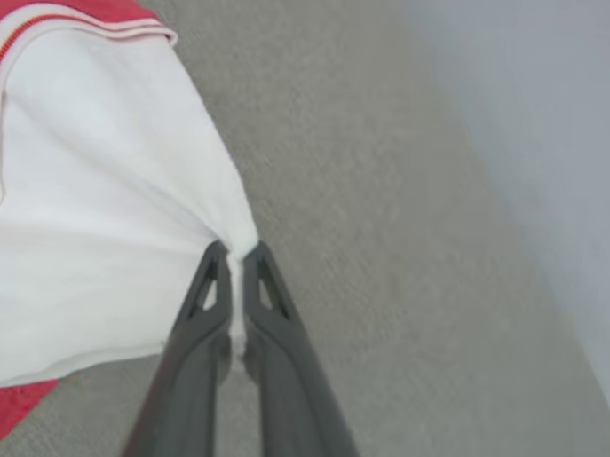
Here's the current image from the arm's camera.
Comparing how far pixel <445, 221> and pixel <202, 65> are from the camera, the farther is pixel <445, 221>.
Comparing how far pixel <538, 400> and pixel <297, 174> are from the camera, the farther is pixel <538, 400>.
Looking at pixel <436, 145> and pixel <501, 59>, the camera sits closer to pixel <436, 145>.
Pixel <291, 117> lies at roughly 268mm from the camera.
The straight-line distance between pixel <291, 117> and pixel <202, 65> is 62mm.
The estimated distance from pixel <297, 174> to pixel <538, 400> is 263mm.
